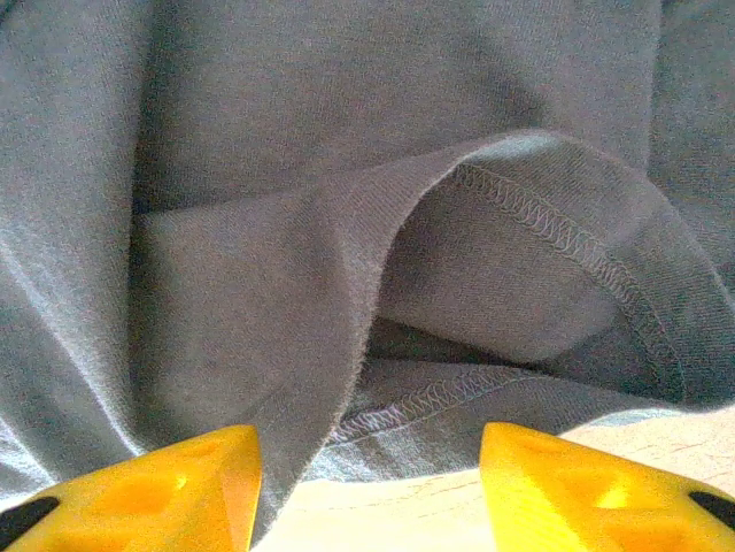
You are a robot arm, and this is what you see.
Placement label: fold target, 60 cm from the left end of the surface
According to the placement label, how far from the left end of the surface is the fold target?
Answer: The fold target is 60 cm from the left end of the surface.
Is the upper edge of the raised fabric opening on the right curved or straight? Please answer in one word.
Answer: Curved
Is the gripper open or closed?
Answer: The gripper is open.
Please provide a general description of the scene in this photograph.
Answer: A piece of grey fabric lies in loose folds across most of the view, with a stitched hem visible along its edge. Beneath it, a pale surface shows near the bottom of the photograph. Two yellow gripper fingers extend into view from the lower corners.
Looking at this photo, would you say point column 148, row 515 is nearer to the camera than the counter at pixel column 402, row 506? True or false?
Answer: true
